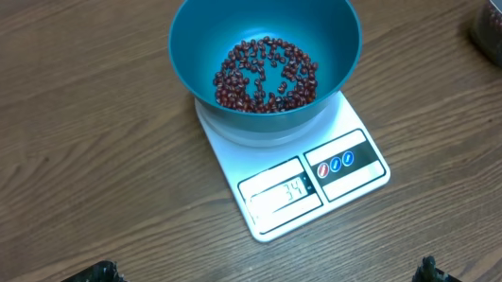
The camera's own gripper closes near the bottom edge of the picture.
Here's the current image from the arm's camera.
Operator: Is the gripper lined up with the white scale @ (x=302, y=169) to within 4.3 centimetres?
a: Yes
b: No
Robot: b
Operator: How far should I advance the hand so its fingertips are level with the blue bowl @ (x=317, y=24)?
a: 15.6 centimetres
b: 27.8 centimetres
c: 8.7 centimetres
d: 49.8 centimetres
Robot: b
Operator: In which lateral direction, left or right, does the blue bowl @ (x=317, y=24) sit relative to the gripper?
a: right
b: left
Robot: a
Operator: find the forward offset of the white scale @ (x=302, y=169) from the fingertips along the approach axis
a: 20.3 centimetres
b: 41.4 centimetres
Robot: a
